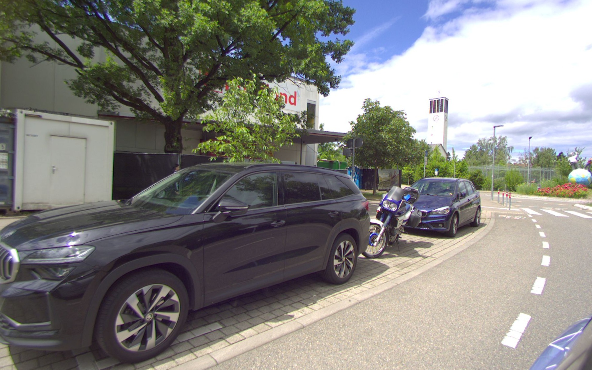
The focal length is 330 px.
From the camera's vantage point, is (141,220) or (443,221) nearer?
(141,220)

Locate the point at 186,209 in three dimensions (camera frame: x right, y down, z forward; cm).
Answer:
(-102, 22, 305)

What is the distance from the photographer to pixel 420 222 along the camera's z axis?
728 centimetres

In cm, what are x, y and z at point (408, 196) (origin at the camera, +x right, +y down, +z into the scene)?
(212, 20, 616)

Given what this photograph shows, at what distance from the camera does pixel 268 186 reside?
559cm

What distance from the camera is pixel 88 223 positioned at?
9.07ft

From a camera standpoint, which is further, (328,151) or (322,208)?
(328,151)

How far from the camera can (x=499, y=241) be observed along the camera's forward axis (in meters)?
8.04

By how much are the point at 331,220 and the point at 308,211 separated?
0.36 m

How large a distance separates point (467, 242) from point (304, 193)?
5.11m

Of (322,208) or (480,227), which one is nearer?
(322,208)

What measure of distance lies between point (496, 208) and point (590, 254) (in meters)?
10.8

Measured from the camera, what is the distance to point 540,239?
850 centimetres

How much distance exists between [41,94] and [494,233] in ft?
78.1

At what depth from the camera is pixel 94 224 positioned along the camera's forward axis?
8.35ft

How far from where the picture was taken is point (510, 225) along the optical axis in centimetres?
1081

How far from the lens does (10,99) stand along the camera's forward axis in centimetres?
1840

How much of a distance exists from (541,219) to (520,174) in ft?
147

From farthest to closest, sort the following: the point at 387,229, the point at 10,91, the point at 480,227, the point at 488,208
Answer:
the point at 10,91, the point at 488,208, the point at 480,227, the point at 387,229

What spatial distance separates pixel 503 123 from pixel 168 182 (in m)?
24.3

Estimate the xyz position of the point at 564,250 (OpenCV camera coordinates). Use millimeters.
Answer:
(5847, 1376, 7105)

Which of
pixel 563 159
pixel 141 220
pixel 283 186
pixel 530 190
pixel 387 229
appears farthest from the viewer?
pixel 563 159

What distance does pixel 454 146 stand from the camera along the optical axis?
54.7 meters
